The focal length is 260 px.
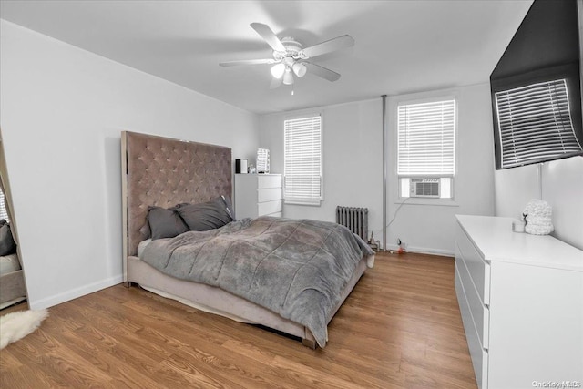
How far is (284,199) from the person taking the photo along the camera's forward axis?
17.4 feet

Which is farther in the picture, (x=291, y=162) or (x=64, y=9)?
(x=291, y=162)

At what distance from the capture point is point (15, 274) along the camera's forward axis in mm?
2277

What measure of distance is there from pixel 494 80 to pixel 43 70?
3963mm

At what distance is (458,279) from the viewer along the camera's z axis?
2.40 metres

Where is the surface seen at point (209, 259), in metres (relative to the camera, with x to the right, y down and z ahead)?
(-0.72, 0.57, 2.31)

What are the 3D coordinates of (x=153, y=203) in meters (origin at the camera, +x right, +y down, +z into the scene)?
(-1.71, 0.11, 3.22)

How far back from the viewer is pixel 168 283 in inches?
100

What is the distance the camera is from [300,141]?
16.6ft

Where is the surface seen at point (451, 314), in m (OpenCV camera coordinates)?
(1.38, 1.03, 2.24)

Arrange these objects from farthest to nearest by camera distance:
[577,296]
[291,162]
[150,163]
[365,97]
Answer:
[291,162], [365,97], [150,163], [577,296]

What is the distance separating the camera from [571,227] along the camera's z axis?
150 cm

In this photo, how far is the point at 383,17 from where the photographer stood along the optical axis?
2.14 metres

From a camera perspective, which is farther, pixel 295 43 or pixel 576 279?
pixel 295 43

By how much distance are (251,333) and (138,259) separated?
5.45 feet

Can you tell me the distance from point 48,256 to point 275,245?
2.14m

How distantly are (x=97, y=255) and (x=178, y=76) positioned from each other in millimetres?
2340

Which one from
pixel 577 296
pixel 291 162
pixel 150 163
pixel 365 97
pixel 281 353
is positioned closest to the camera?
pixel 577 296

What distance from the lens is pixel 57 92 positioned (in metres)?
2.49

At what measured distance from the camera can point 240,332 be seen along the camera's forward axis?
2031mm

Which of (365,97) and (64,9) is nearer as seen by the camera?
(64,9)

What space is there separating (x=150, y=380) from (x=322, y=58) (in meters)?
3.08

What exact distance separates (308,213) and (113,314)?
3424mm
